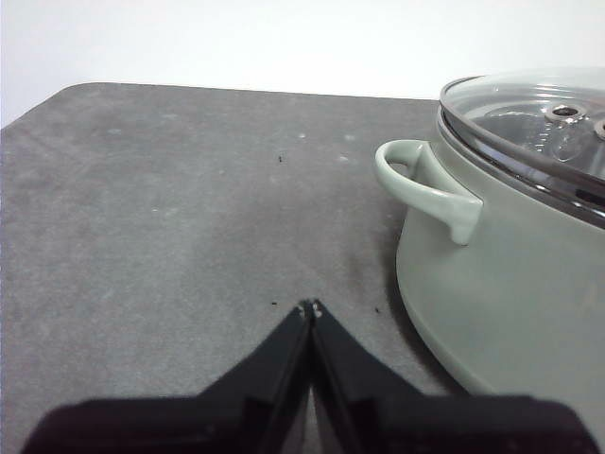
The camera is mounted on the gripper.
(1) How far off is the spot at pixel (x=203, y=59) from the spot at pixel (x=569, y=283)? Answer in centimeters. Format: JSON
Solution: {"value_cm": 68.4}
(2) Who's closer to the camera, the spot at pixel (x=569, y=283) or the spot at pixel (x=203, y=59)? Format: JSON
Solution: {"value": "spot at pixel (x=569, y=283)"}
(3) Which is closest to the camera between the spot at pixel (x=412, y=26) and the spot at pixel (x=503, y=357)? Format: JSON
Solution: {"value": "spot at pixel (x=503, y=357)"}
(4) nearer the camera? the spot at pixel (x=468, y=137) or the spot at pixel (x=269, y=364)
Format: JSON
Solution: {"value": "spot at pixel (x=269, y=364)"}
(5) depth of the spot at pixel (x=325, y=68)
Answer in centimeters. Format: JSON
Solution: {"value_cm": 73.2}
